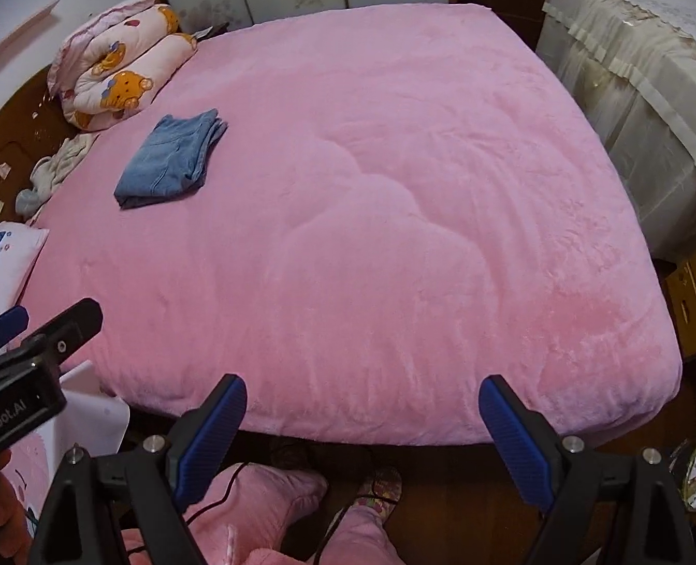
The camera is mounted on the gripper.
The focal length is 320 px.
[INFO] measured depth of the surface at (498, 473): 73.2 cm
[INFO] the surface at (336, 423) distance from the surface at (245, 259): 29.4 cm
[INFO] range the surface at (498, 473) to the surface at (590, 194): 78.2 cm
[INFO] the surface at (298, 250) distance from lens: 49.0 cm
[INFO] line length the surface at (298, 250) to the surface at (120, 240): 46.6 cm
[INFO] depth of the surface at (336, 423): 39.5 cm
